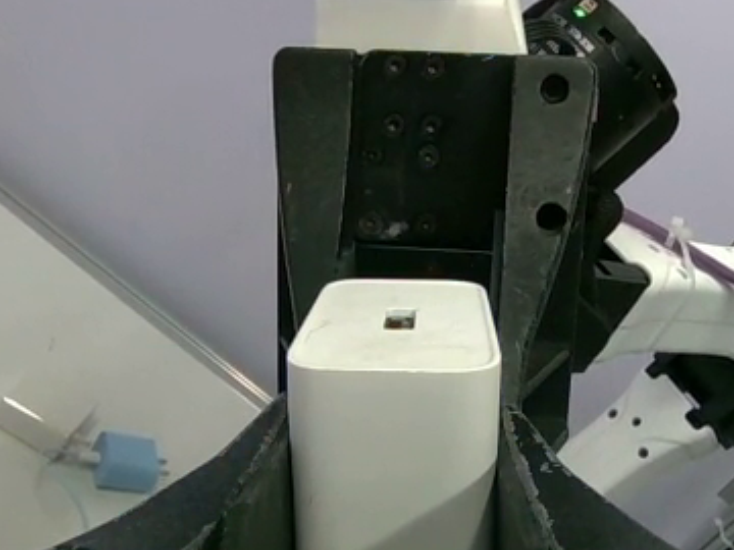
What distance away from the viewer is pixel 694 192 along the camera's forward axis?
75.9 centimetres

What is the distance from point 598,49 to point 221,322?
699mm

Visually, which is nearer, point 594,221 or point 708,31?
point 594,221

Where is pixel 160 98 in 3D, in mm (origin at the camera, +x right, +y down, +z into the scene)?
(-215, -184, 869)

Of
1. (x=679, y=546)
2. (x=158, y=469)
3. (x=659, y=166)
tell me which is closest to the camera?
(x=158, y=469)

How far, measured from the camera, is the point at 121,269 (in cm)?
93.3

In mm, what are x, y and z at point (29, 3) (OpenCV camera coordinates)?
(-352, -285, 885)

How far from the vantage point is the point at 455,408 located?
10.7 centimetres

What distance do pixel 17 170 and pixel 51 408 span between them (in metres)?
0.398

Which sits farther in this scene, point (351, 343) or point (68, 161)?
point (68, 161)

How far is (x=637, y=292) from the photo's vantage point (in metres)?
0.351

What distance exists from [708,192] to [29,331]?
642mm

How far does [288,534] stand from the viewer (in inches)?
4.42

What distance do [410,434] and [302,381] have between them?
0.054ft

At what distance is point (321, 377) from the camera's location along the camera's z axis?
0.109 meters

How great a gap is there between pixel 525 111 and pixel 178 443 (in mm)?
600

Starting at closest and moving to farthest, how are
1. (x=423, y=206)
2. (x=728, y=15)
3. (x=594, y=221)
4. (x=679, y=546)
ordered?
(x=423, y=206) → (x=594, y=221) → (x=728, y=15) → (x=679, y=546)

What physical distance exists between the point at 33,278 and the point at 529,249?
706mm

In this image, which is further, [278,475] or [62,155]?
[62,155]

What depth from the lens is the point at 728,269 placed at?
41.3cm

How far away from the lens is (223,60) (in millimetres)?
839

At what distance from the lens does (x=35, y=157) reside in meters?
0.929

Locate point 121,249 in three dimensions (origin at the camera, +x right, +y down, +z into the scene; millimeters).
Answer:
(-274, -27, 927)
